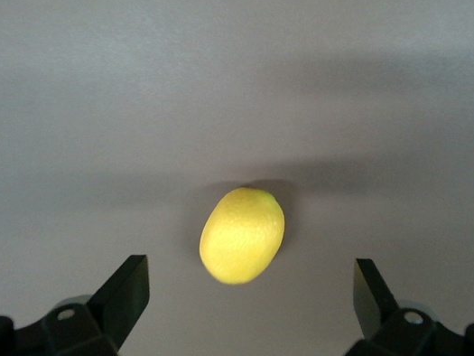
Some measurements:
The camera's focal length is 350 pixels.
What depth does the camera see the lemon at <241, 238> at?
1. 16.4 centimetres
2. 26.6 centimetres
2

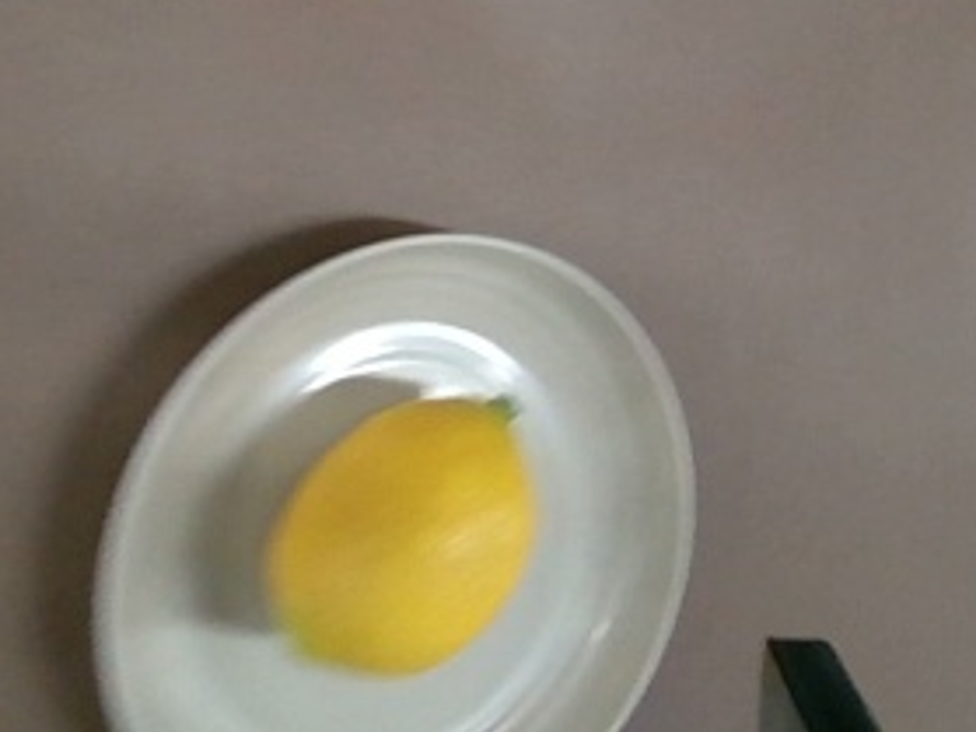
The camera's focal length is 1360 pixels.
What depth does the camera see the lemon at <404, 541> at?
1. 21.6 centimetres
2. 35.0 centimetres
2

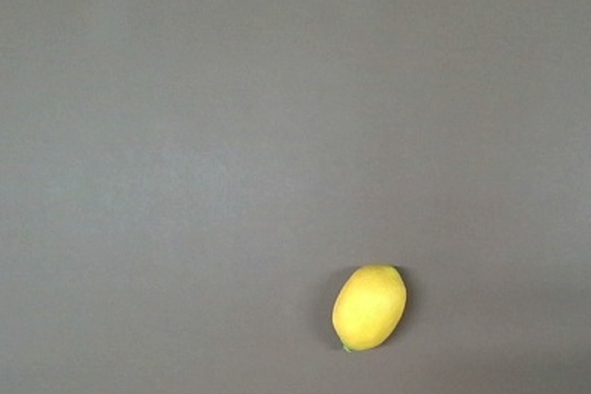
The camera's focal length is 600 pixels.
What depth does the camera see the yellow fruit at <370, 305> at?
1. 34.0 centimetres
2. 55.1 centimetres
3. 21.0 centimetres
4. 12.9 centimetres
2

